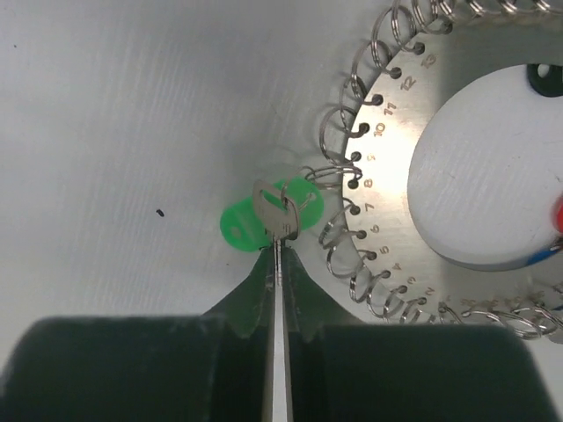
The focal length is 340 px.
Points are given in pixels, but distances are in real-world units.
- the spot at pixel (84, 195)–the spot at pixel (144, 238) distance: 3.0 centimetres
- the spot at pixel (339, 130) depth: 13.7 centimetres
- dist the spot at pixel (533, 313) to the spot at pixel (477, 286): 3.4 centimetres
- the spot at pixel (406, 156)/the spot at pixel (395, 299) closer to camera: The spot at pixel (406, 156)
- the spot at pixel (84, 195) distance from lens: 14.4 centimetres
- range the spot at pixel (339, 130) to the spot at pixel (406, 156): 3.0 centimetres
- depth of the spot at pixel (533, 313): 16.5 centimetres
